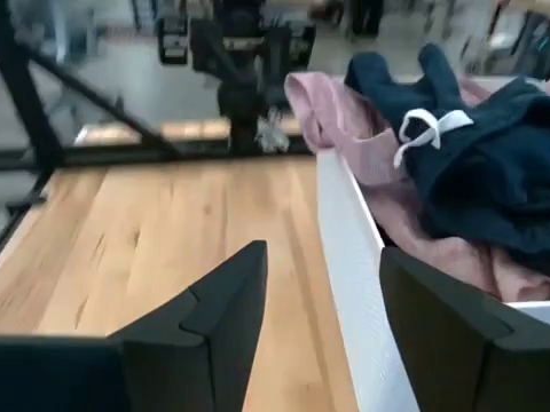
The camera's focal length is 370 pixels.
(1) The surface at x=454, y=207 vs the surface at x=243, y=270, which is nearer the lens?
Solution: the surface at x=243, y=270
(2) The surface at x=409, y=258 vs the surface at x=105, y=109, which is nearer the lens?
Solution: the surface at x=409, y=258
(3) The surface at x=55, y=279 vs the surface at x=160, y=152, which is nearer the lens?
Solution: the surface at x=55, y=279
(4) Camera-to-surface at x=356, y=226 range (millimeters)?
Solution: roughly 281 millimeters
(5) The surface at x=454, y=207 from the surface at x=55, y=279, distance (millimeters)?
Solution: roughly 474 millimeters
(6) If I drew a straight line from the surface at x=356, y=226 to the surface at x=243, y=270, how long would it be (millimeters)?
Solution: roughly 208 millimeters
